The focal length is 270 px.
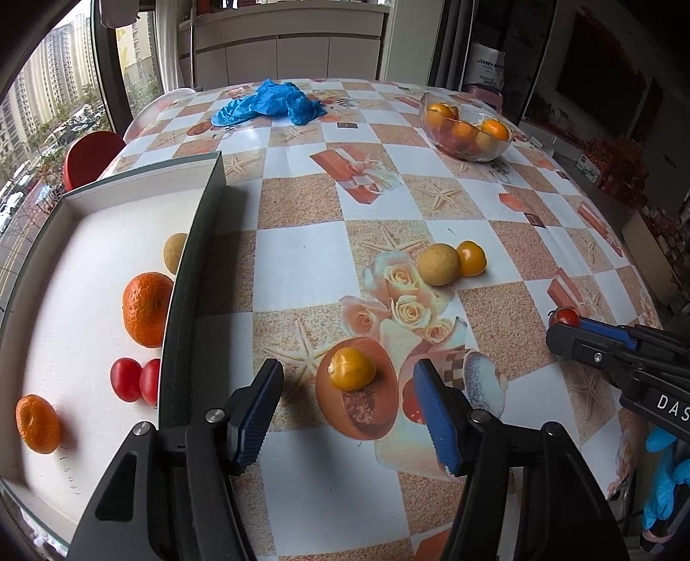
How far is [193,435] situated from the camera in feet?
0.20

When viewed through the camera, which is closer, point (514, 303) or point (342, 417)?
point (342, 417)

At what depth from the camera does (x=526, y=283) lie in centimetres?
17.0

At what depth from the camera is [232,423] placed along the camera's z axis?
0.07 metres

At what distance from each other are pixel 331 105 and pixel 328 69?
124.4cm

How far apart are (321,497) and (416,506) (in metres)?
0.04

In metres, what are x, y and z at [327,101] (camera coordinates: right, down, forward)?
(-0.033, -0.310, 0.343)

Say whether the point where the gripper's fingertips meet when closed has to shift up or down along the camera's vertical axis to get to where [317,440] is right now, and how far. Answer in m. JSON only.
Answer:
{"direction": "down", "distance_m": 0.032}

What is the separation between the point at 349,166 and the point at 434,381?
0.670 ft

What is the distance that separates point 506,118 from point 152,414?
2.58 meters

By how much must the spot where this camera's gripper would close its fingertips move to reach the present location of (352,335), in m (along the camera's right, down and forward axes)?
(0.002, -0.014, 0.009)

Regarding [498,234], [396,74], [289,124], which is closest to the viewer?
[498,234]

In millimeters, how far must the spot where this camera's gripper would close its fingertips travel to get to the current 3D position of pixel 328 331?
21

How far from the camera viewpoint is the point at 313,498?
0.09 metres

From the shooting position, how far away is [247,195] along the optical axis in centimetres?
19.5

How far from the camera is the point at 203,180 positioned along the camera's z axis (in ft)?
0.63

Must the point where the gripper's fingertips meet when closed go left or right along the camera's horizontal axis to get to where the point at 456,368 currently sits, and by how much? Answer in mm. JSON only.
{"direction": "right", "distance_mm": 60}

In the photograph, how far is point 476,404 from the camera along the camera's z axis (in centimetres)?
12.2

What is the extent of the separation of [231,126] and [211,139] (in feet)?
0.13

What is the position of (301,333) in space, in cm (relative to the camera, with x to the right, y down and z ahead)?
(-2.4, 2.0, 13.8)

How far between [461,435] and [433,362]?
68 mm

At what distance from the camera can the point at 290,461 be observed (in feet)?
0.34

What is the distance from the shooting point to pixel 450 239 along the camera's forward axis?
18.6cm

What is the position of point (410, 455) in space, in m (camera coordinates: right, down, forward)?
(0.030, 0.076, 0.108)

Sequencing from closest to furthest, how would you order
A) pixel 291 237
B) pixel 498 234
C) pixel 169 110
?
pixel 291 237
pixel 498 234
pixel 169 110

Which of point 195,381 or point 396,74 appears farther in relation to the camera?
point 396,74

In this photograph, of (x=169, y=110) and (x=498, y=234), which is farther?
(x=169, y=110)
